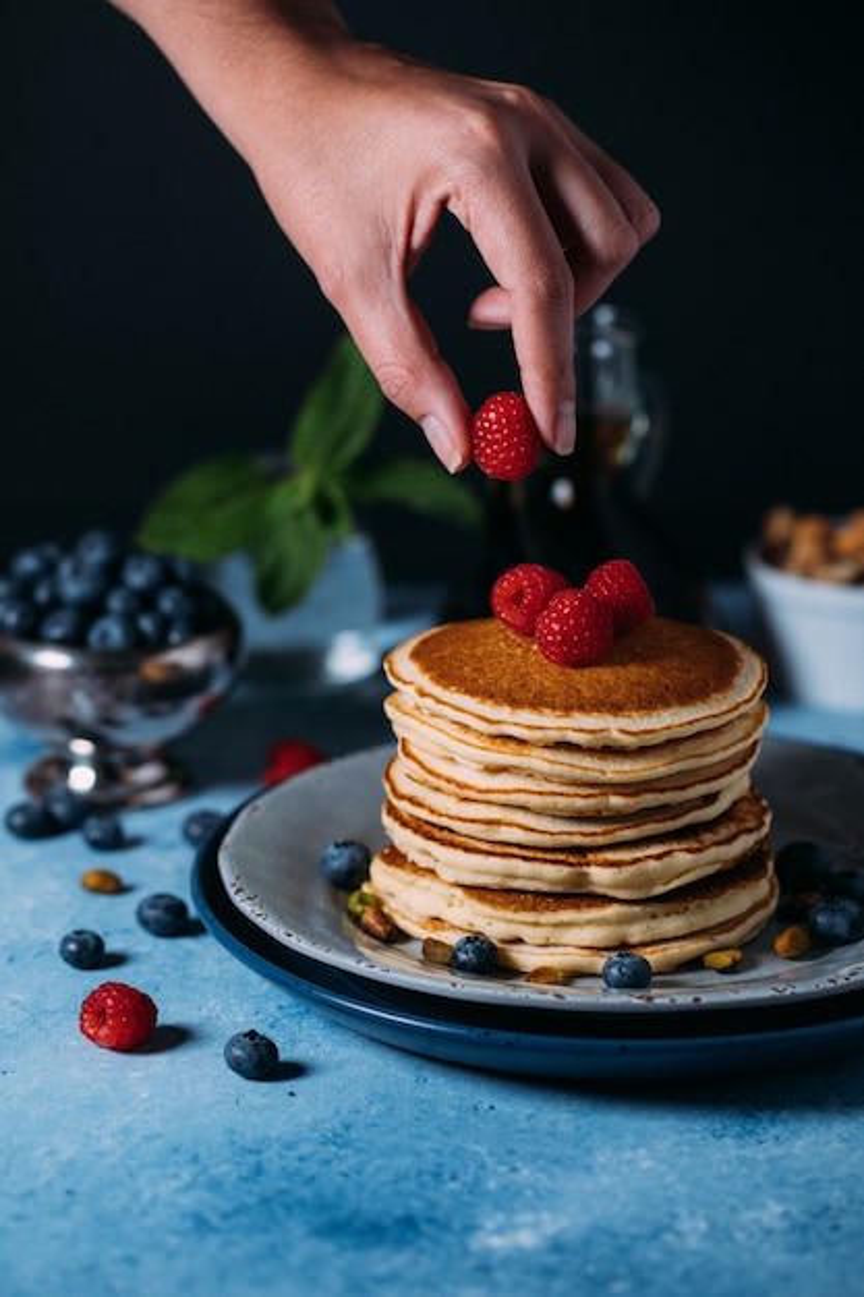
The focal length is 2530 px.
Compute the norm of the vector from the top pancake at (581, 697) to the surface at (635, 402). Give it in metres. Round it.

0.26 metres.

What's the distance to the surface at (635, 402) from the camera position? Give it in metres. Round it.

0.90 metres.

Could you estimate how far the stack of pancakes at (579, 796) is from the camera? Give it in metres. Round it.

0.65 metres.

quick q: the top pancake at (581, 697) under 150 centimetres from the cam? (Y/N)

Y.

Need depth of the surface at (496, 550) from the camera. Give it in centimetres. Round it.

90 centimetres.

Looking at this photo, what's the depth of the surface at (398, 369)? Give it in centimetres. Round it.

69 centimetres.

